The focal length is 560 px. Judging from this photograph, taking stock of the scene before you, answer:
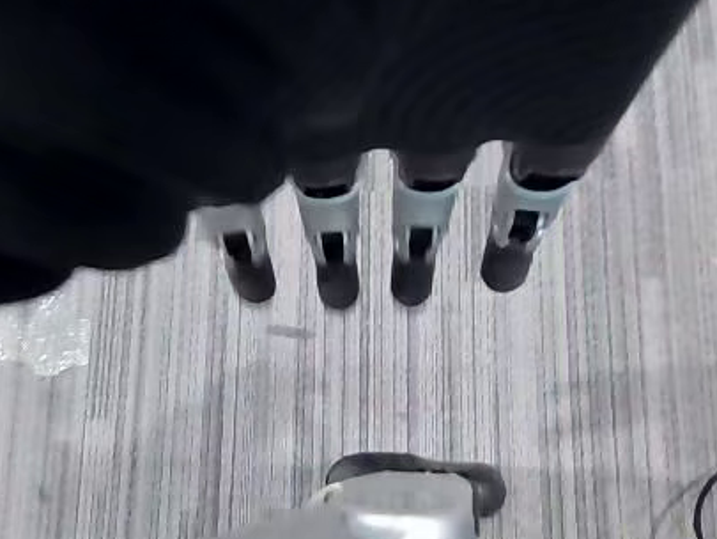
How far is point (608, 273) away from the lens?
611mm

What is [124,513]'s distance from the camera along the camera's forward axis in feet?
1.925

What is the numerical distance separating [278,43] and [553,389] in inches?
22.94

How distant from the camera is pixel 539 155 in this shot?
11.3 centimetres

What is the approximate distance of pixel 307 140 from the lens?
82mm

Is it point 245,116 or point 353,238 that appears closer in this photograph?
point 245,116

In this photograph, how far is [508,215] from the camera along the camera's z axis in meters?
0.153

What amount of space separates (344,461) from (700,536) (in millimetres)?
353

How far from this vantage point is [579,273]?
614 mm

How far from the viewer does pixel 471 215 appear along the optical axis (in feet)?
2.103

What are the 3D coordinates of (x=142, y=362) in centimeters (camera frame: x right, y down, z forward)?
(-24.5, 10.5, 61.4)

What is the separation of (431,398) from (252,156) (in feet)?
1.791

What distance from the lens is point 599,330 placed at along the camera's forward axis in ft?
1.957

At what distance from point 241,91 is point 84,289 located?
0.650 meters

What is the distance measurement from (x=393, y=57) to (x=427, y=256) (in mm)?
109

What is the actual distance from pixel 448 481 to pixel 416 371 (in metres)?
0.277

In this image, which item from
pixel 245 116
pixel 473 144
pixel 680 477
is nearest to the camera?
pixel 245 116

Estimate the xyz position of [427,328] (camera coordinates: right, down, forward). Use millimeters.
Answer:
(75, 66, 610)

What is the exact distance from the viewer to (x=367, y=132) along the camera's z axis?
8.5 cm

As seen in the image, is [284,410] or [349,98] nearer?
[349,98]

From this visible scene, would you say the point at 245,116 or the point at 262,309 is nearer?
the point at 245,116

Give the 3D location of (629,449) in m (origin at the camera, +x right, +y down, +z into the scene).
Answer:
(0.274, 0.183, 0.563)

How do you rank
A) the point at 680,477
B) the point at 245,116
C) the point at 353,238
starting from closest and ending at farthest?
1. the point at 245,116
2. the point at 353,238
3. the point at 680,477
